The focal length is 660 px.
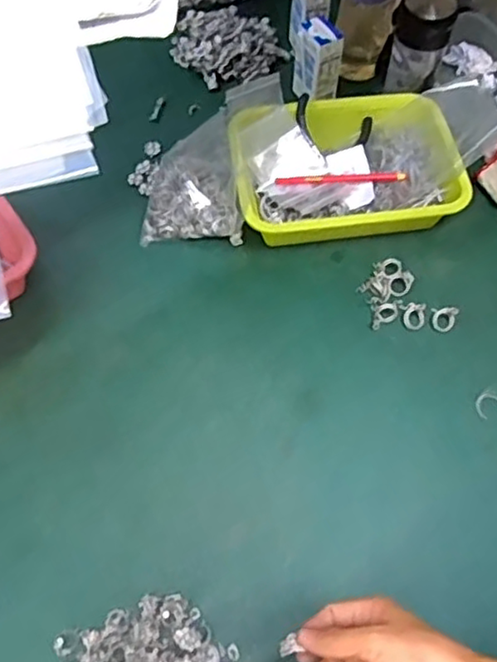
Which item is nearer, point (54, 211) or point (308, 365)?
point (308, 365)

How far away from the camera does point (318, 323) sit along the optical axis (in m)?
0.749

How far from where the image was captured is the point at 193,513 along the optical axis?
65.7 centimetres

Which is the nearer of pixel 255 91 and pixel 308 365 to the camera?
pixel 308 365

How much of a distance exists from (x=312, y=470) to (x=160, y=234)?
337 millimetres

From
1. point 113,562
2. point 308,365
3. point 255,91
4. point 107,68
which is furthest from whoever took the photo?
point 107,68

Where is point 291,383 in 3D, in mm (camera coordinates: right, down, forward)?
(47, 56, 713)

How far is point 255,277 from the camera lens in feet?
2.554

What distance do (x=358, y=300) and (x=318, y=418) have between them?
15.3 centimetres

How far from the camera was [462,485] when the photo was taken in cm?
66.6

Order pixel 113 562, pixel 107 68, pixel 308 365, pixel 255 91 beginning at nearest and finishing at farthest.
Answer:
pixel 113 562
pixel 308 365
pixel 255 91
pixel 107 68

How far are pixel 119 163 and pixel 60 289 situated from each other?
208 mm

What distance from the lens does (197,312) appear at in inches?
29.77

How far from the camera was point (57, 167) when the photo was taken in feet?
0.950

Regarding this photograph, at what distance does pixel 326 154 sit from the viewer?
33.61 inches

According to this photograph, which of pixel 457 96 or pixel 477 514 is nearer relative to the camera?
pixel 477 514

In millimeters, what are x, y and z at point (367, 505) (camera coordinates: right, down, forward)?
(119, 173, 663)

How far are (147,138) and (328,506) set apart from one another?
1.787 feet

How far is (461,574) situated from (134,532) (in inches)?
12.42

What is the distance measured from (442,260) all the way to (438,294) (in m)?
0.046

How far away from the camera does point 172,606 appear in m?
0.600

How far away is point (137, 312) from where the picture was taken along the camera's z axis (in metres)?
0.759

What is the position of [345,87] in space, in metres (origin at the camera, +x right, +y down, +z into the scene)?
(0.137, -0.344, 0.918)
